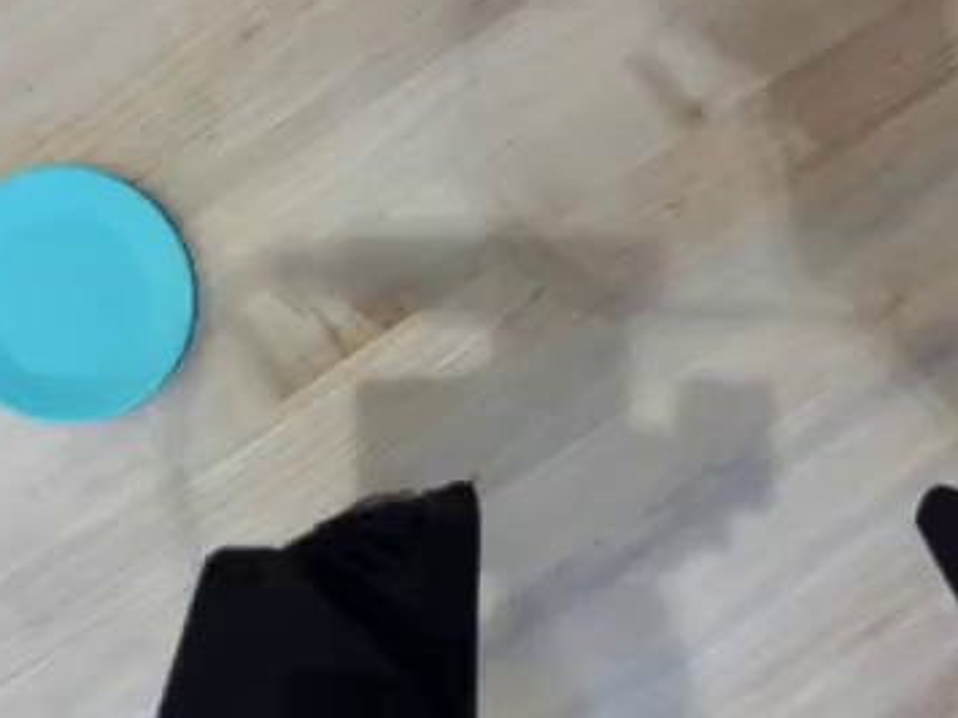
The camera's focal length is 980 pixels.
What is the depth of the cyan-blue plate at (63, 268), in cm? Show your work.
Actual size ≈ 11.3 cm
Edges: (64, 168), (64, 419)
Size in pixels = 419 − 168 = 251 px
Distance = focal length × actual size / size in pixels = 980 × 11.3 / 251 = 44.1 cm
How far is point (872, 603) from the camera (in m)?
0.478
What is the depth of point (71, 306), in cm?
44.7
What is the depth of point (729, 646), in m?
0.477
